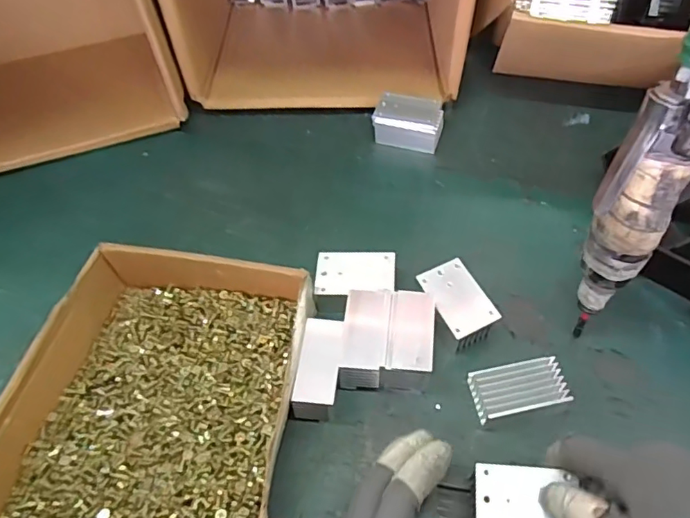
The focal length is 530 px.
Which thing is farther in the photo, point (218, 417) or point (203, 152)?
point (203, 152)

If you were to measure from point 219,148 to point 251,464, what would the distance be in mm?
338

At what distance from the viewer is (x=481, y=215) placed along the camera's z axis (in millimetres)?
501

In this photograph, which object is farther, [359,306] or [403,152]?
[403,152]

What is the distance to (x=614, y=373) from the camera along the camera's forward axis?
1.315 feet

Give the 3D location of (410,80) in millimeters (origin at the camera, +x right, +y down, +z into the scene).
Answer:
(77, -207, 609)

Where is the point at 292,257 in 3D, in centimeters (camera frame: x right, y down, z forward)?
(-4.7, -0.1, 49.5)

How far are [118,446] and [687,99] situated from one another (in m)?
0.43

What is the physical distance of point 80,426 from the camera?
40.3cm

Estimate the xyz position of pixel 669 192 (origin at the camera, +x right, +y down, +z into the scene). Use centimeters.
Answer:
(19.5, -4.0, 29.7)

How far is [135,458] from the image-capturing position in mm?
390

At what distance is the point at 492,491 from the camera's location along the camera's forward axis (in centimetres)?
31.8

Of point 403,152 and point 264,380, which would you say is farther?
point 403,152

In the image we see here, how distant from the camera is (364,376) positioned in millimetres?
392

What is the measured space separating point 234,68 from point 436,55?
0.23 metres

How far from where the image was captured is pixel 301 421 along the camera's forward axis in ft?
1.30

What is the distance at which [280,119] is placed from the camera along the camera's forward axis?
0.59m

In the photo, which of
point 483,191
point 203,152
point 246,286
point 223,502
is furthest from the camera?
point 203,152

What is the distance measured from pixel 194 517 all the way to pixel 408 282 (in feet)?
0.73

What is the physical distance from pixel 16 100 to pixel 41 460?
436 mm

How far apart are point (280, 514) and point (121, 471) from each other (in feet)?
0.38

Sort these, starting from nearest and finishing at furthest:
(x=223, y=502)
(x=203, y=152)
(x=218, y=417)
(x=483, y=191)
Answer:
(x=223, y=502) → (x=218, y=417) → (x=483, y=191) → (x=203, y=152)

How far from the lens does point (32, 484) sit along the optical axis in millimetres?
381
